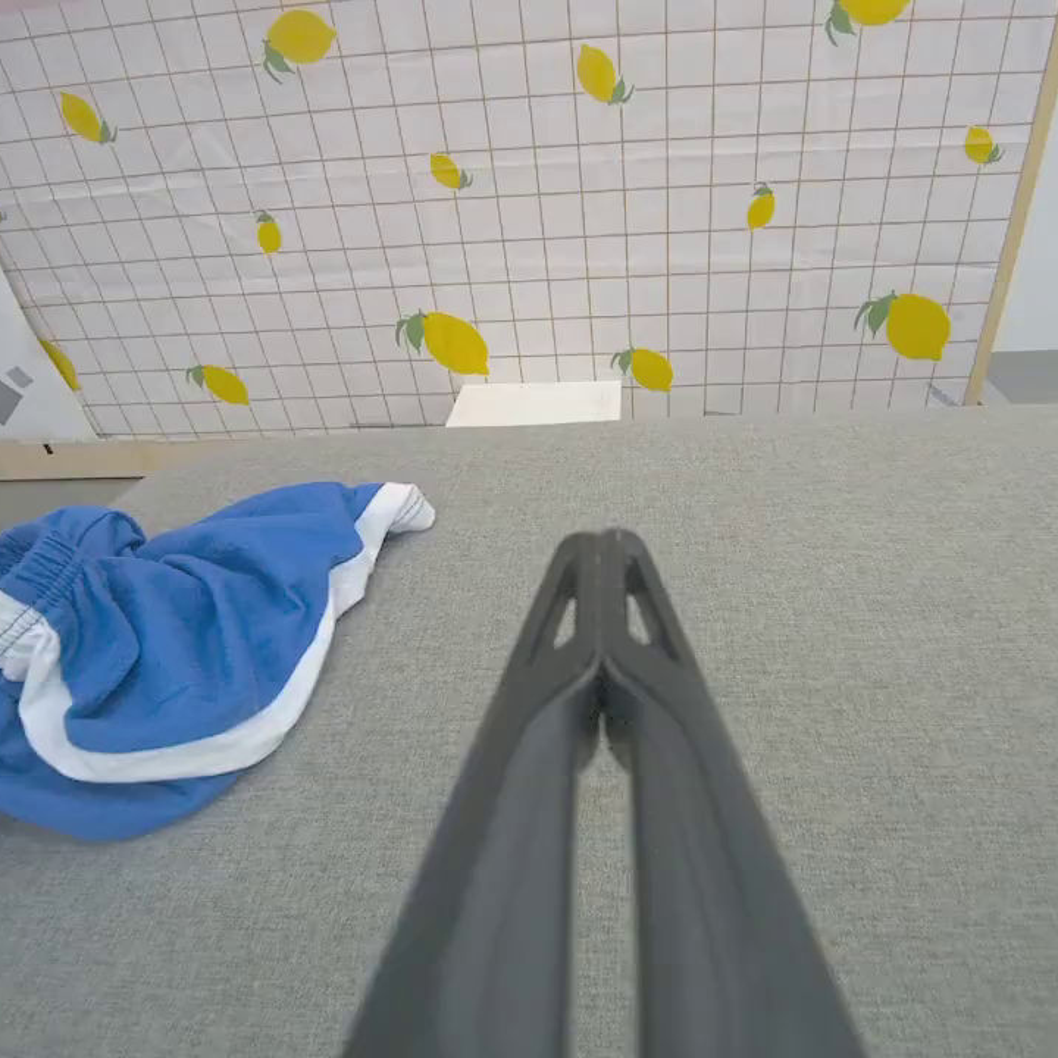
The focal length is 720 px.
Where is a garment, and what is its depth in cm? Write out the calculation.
Location: (65, 695)
Edges: (41, 518), (117, 837)
Apparent size = sqrt((117 - 41)^2 + (837 - 518)^2) = 328 px
Actual size: about 11.0 cm
Depth = focal length * actual size / apparent size = 720 * 11.0 / 328 = 24.1 cm
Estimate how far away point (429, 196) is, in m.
0.828
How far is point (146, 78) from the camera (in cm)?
76.4
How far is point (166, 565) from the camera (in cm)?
27.5
